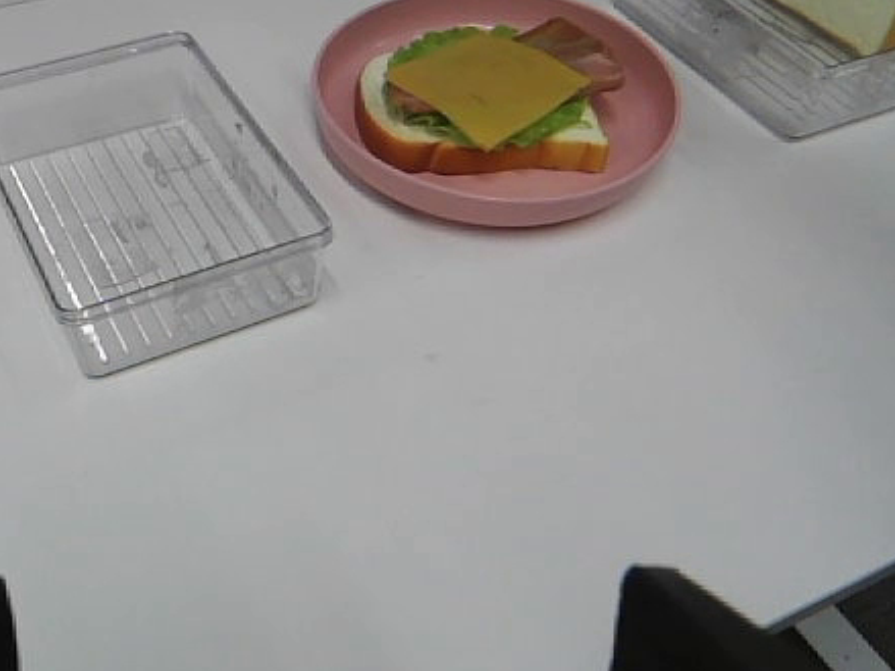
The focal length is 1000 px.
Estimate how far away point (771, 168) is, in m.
0.582
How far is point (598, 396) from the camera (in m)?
0.468
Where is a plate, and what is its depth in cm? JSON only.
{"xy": [639, 115], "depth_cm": 58.6}
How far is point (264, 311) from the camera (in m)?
0.492
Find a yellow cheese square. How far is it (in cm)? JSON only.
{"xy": [490, 84], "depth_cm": 56.4}
